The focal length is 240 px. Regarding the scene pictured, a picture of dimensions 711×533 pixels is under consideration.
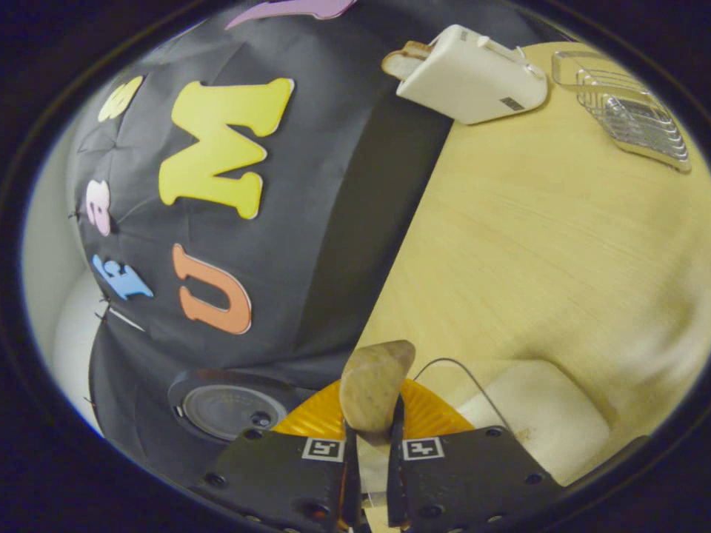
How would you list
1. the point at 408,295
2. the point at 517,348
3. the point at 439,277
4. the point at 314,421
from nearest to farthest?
the point at 314,421, the point at 517,348, the point at 439,277, the point at 408,295

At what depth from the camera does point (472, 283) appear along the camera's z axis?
1.011 feet

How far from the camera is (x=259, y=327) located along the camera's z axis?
0.69m

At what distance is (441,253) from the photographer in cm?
39.8

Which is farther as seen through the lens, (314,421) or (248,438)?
(314,421)

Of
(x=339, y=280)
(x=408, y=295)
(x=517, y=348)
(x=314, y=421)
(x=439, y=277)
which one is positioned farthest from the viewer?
(x=339, y=280)

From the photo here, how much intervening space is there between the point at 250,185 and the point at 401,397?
512 mm

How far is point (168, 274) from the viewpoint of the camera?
57.5 centimetres

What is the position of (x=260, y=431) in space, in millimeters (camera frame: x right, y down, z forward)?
(-37, 69, 66)

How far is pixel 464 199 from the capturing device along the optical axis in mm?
362

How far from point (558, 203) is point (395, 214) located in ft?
1.20

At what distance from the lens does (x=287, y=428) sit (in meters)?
0.08

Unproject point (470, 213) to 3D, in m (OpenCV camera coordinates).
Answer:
(0.176, -0.097, 0.343)

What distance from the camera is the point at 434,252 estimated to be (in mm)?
419

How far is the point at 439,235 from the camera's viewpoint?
416 mm

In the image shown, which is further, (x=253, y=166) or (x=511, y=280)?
(x=253, y=166)

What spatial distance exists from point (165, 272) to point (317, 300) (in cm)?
48.9

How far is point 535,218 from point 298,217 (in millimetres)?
439

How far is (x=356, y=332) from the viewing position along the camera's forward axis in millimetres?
752

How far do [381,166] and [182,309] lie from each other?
0.76 metres

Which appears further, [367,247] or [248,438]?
[367,247]

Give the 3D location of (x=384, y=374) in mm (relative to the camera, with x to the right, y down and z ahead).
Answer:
(12, 49, 89)

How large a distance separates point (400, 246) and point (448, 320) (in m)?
0.29
